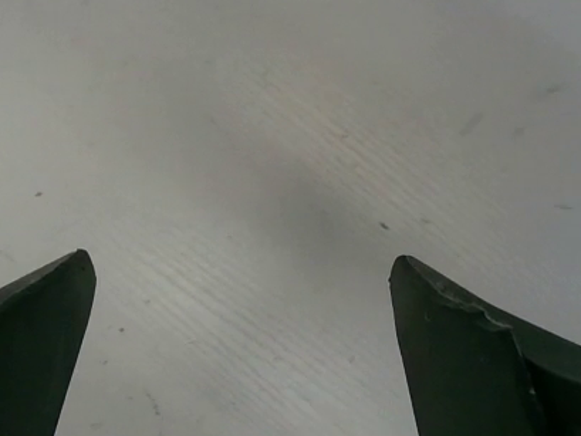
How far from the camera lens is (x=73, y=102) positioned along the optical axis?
301 mm

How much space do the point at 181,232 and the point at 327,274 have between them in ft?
0.271

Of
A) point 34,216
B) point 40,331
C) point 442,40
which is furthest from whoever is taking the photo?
point 34,216

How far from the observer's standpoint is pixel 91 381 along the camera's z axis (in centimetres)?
31.3

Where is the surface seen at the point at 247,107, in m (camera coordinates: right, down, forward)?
(-0.023, -0.059, 0.295)

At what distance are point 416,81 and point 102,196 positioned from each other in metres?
0.180

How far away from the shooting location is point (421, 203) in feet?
0.963

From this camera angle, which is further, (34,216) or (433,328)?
(34,216)

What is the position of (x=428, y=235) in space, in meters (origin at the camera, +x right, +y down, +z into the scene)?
(0.072, 0.009, 0.295)

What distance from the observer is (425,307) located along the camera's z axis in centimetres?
12.1

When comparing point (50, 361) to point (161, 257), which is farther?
point (161, 257)

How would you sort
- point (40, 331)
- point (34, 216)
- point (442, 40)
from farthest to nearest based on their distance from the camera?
point (34, 216)
point (442, 40)
point (40, 331)

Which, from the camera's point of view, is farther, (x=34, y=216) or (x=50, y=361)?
(x=34, y=216)

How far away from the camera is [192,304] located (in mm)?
305

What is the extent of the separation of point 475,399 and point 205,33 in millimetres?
249

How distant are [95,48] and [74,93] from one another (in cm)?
2.7

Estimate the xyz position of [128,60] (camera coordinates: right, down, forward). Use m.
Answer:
(-0.088, -0.086, 0.297)

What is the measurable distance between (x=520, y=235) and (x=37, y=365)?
249 mm

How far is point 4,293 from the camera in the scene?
0.108 metres

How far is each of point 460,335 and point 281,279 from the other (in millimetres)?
204

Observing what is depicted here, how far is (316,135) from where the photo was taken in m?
0.294

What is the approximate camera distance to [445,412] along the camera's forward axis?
0.358 feet

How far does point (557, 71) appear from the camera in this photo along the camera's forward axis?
0.284 metres
